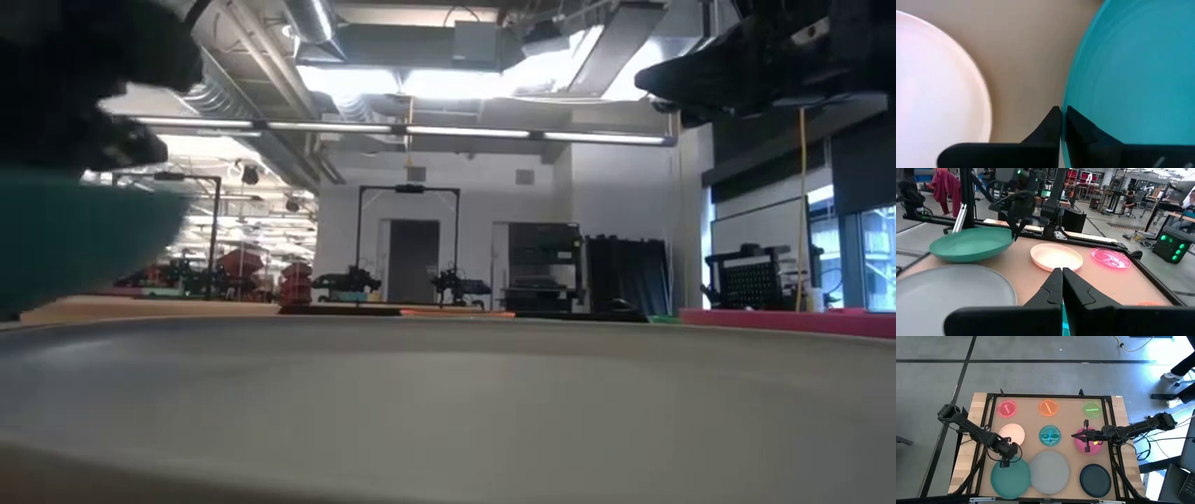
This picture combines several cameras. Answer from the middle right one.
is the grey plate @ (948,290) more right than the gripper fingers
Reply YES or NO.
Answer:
NO.
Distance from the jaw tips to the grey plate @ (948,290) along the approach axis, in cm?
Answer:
18.9
